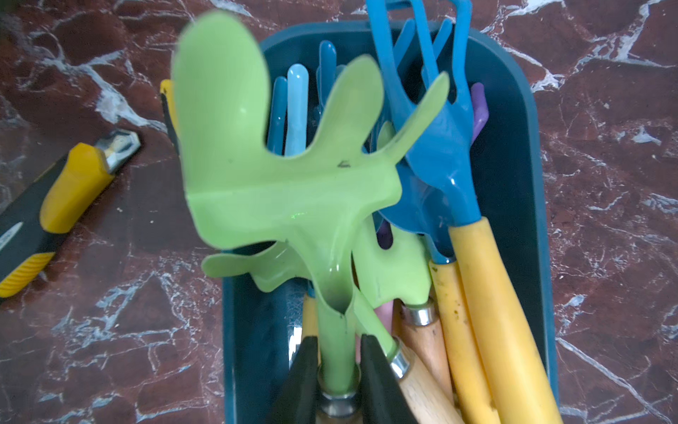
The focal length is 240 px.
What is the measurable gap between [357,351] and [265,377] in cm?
7.7

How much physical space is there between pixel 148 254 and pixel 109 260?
1.12 inches

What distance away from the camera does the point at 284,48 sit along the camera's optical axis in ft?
0.410

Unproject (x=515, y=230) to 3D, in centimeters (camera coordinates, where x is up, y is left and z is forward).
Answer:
(-1.1, -10.1, 13.6)

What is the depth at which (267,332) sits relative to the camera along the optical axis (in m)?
0.154

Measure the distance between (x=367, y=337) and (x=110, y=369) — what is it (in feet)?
0.673

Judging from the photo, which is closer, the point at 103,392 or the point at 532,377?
the point at 532,377

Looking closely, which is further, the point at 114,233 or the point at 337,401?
the point at 114,233

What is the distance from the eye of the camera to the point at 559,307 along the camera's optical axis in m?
0.192

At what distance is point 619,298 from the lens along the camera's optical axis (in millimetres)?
195

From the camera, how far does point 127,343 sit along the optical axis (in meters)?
0.173

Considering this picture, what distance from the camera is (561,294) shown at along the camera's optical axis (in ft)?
0.631

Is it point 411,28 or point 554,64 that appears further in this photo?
point 554,64

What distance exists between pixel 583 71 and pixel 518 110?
0.475 feet

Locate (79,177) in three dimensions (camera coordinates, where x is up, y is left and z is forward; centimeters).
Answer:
(2.1, 17.6, 16.1)

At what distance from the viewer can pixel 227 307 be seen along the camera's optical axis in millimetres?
112

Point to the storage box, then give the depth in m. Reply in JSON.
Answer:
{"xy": [531, 191], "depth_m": 0.124}

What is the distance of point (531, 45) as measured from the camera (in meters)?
0.199
